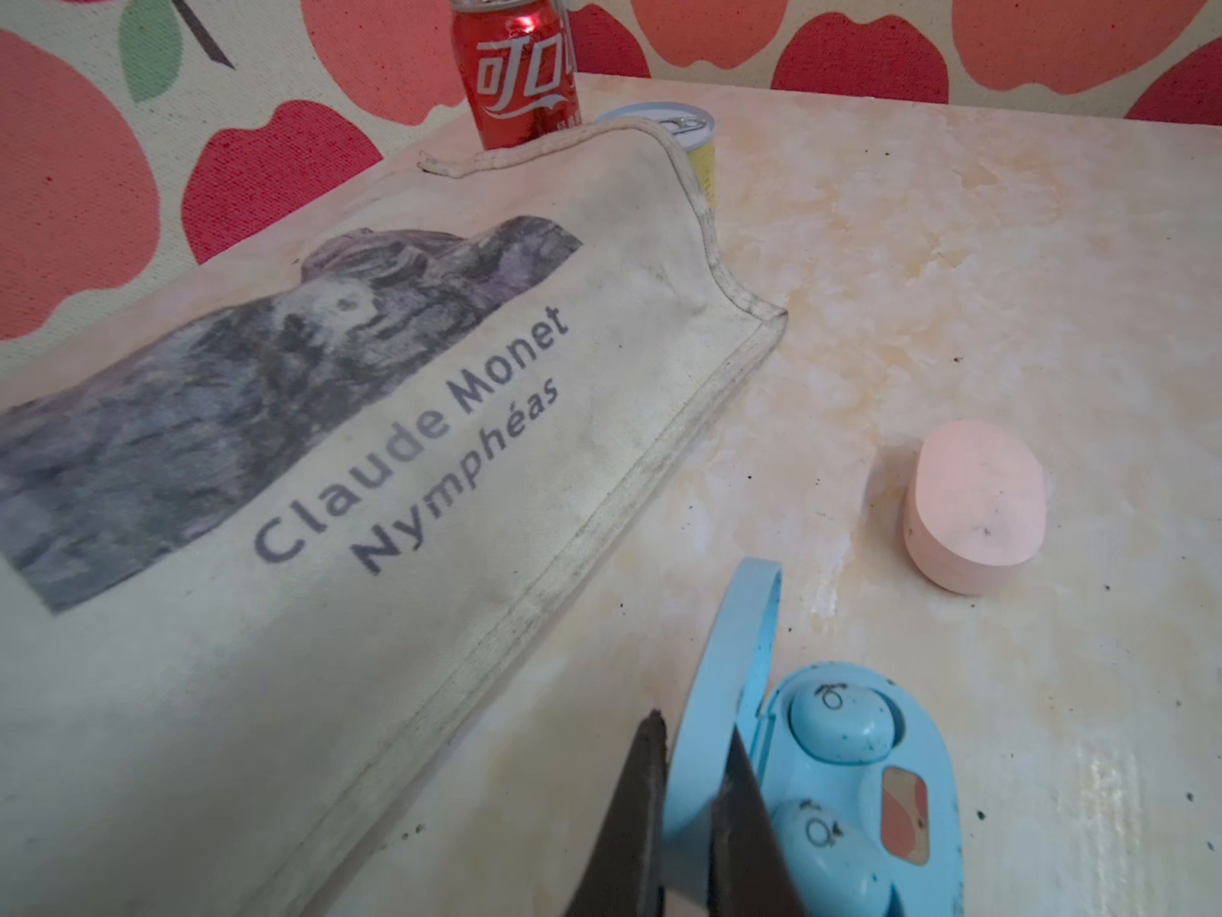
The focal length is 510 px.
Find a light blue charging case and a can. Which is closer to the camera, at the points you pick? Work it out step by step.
Light blue charging case: pixel (897, 854), depth ≈ 8.5 cm
Can: pixel (509, 36), depth ≈ 27.4 cm
Depths: 8.5 < 27.4
Closer: light blue charging case
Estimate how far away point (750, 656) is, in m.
0.09
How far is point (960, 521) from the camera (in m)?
0.17
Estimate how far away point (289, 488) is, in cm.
13.0
